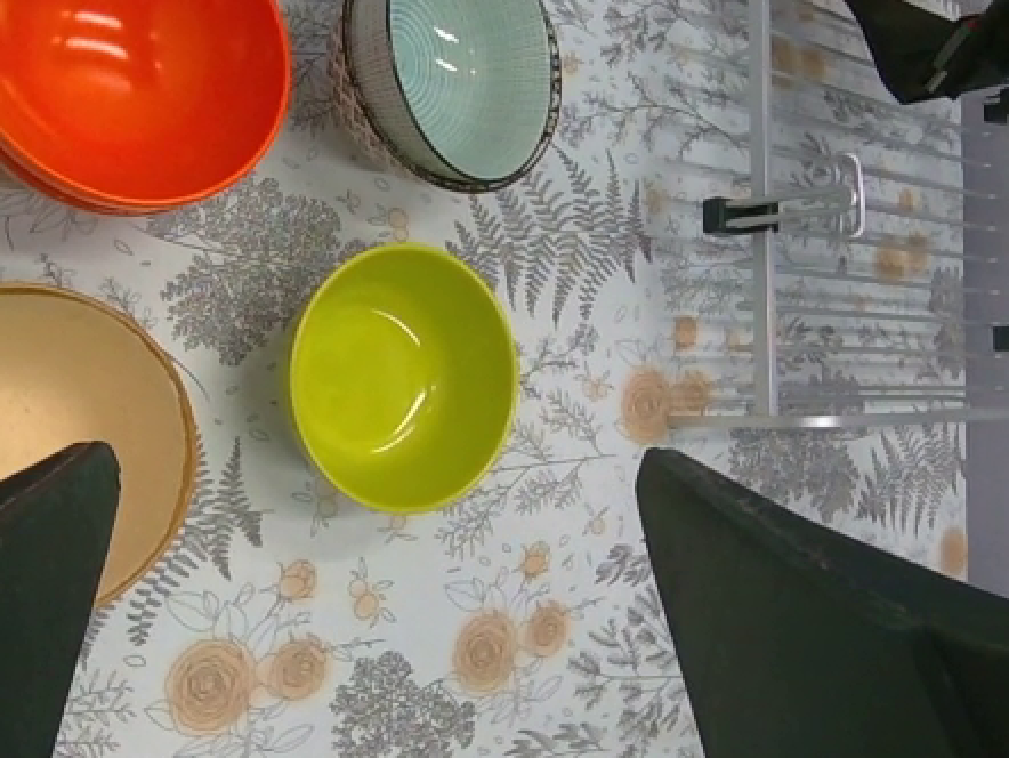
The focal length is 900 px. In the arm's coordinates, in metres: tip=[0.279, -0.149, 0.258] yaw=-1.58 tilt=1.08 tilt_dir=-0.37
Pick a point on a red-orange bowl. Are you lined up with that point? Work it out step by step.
Red-orange bowl: pixel (115, 30)
Going straight down, the gripper lands at: (43, 450)
Error right in the picture ≈ 0.005 m
Error up in the picture ≈ 0.148 m
Picture right, in the arm's axes = (cos(yaw), sin(yaw)) = (cos(-1.58), sin(-1.58)) = (-0.009, -1.000)
Picture up, in the arm's axes = (-sin(yaw), cos(yaw)) = (1.000, -0.009)
Move = error right × picture right + error up × picture up = 0.005 × (-0.009, -1.000) + 0.148 × (1.000, -0.009) = (0.148, -0.006) m
Goal = tip + move = (0.279, -0.149) + (0.148, -0.006) = (0.427, -0.155) m
Length of the move = √(0.148² + (-0.006)²) = 0.148 m
Lined up (within 0.02 m)? 0.148 ≥ 0.02, so no
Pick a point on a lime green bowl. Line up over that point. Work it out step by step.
Lime green bowl: pixel (405, 361)
Going straight down, the gripper lands at: (43, 450)
Error right in the picture ≈ 0.159 m
Error up in the picture ≈ 0.042 m
Picture right, in the arm's axes = (cos(yaw), sin(yaw)) = (cos(-1.58), sin(-1.58)) = (-0.009, -1.000)
Picture up, in the arm's axes = (-sin(yaw), cos(yaw)) = (1.000, -0.009)
Move = error right × picture right + error up × picture up = 0.159 × (-0.009, -1.000) + 0.042 × (1.000, -0.009) = (0.041, -0.159) m
Goal = tip + move = (0.279, -0.149) + (0.041, -0.159) = (0.320, -0.308) m
Length of the move = √(0.041² + (-0.159)²) = 0.164 m
Already lined up (within 0.02 m)? 0.164 ≥ 0.02, so no
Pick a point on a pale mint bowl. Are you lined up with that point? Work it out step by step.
Pale mint bowl: pixel (455, 55)
Going straight down, the gripper lands at: (43, 450)
Error right in the picture ≈ 0.158 m
Error up in the picture ≈ 0.177 m
Picture right, in the arm's axes = (cos(yaw), sin(yaw)) = (cos(-1.58), sin(-1.58)) = (-0.009, -1.000)
Picture up, in the arm's axes = (-sin(yaw), cos(yaw)) = (1.000, -0.009)
Move = error right × picture right + error up × picture up = 0.158 × (-0.009, -1.000) + 0.177 × (1.000, -0.009) = (0.176, -0.160) m
Goal = tip + move = (0.279, -0.149) + (0.176, -0.160) = (0.455, -0.309) m
Length of the move = √(0.176² + (-0.160)²) = 0.238 m
Lined up (within 0.02 m)? 0.238 ≥ 0.02, so no
